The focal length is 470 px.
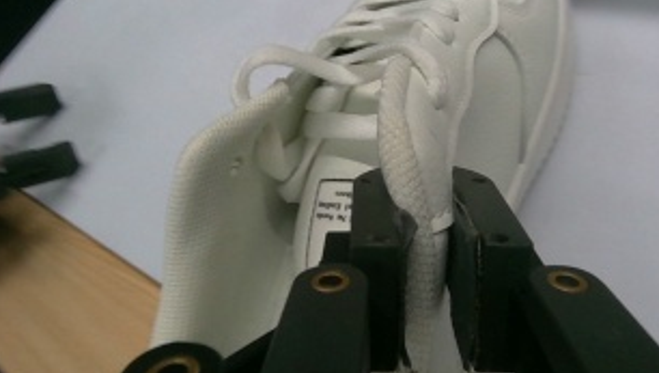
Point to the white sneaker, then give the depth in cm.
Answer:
(483, 39), 13.9 cm

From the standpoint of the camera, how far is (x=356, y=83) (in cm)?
11.8

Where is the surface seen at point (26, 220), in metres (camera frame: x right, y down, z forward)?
(-0.219, 0.025, 0.365)

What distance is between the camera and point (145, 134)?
0.324m

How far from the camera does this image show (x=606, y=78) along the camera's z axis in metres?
0.185

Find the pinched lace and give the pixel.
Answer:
[403,147]

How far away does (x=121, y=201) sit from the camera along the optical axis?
302mm

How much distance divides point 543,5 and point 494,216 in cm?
11.5

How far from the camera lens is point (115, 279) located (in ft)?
0.962

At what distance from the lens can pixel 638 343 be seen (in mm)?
53

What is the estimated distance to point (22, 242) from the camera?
355 mm

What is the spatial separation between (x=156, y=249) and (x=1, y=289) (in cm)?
15.0

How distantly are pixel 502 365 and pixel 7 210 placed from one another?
1.356 ft

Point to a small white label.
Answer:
(334, 203)

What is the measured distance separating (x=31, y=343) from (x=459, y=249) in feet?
1.015

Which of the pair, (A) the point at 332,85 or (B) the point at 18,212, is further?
(B) the point at 18,212

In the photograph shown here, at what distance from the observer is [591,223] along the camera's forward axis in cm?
16.4

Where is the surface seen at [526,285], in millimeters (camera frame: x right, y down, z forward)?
(30, 15, 68)

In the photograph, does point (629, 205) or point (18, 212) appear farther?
point (18, 212)

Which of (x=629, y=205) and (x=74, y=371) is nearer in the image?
(x=629, y=205)
